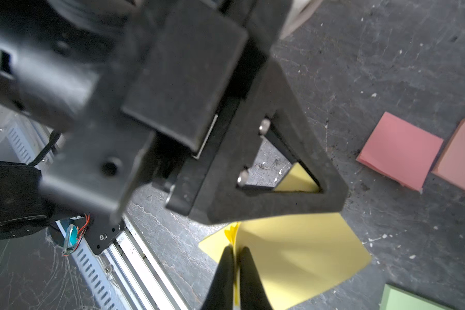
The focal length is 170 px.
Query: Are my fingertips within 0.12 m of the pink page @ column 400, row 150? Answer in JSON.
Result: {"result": false}
